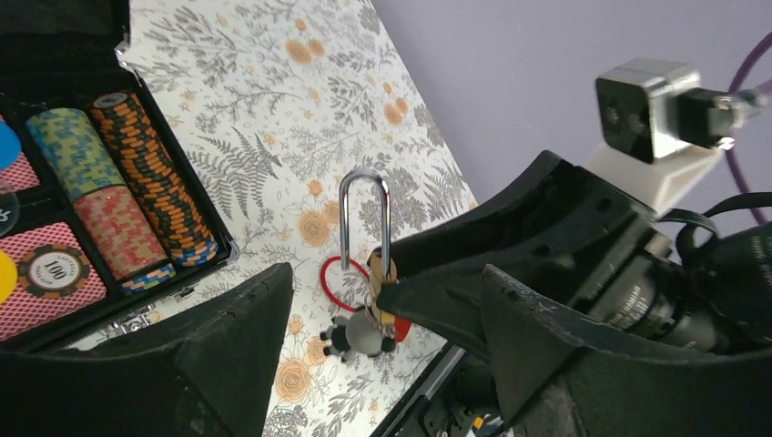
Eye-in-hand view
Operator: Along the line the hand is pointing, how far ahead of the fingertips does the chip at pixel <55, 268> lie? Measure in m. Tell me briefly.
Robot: Close to 0.073 meters.
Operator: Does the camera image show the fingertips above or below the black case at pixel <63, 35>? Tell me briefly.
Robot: In the camera image, the fingertips are below the black case at pixel <63, 35>.
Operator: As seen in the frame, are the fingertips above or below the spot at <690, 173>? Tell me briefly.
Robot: The fingertips appear below the spot at <690, 173> in the frame.
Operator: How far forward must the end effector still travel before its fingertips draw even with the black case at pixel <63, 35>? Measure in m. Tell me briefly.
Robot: That'd be 0.237 meters.
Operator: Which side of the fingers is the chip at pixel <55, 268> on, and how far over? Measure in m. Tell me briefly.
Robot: It's 0.239 meters left.
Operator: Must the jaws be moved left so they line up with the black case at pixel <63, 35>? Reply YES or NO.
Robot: YES
